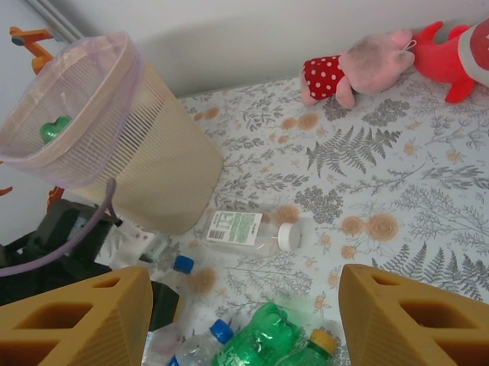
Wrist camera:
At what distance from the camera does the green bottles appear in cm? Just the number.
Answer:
40.4
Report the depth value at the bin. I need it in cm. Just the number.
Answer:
55.3
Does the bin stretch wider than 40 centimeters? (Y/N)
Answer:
N
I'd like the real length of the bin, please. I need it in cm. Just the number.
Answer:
37.8
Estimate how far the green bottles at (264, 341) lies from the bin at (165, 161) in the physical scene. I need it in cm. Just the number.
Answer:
30.3
